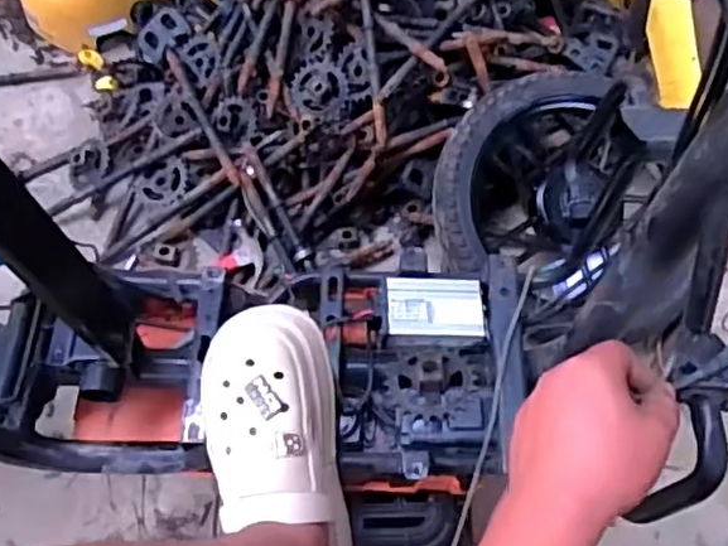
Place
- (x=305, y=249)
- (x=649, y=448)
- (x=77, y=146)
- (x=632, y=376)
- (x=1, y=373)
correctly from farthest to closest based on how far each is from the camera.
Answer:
(x=77, y=146)
(x=305, y=249)
(x=1, y=373)
(x=632, y=376)
(x=649, y=448)

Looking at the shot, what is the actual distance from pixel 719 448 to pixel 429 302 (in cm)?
35.6

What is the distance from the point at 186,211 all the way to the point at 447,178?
1.338ft

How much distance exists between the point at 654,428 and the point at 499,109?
0.736m

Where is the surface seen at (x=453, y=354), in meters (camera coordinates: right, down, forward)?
(0.091, 0.084, 0.771)

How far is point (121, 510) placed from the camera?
992 millimetres

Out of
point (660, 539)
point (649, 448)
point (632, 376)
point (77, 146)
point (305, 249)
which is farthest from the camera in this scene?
point (77, 146)

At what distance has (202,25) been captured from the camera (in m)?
1.286

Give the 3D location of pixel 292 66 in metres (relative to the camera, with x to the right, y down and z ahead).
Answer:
(-0.111, -0.321, 1.208)

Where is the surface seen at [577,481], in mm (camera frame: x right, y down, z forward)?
(110, 107, 388)

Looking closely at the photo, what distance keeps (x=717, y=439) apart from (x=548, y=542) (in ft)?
0.602

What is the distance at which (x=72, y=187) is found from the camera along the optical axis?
124.1cm

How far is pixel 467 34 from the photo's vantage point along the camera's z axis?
112.8cm

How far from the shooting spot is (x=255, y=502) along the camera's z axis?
0.644m

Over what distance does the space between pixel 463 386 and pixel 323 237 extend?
0.487m

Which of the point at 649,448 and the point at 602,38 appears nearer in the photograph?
the point at 649,448

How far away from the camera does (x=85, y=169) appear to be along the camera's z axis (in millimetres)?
1250

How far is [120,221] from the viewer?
120.0 centimetres

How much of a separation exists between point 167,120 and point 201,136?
7.1cm

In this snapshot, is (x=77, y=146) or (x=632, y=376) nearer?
(x=632, y=376)

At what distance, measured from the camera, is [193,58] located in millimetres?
1268

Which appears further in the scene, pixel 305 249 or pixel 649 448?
pixel 305 249

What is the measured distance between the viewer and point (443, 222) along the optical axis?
1042 mm
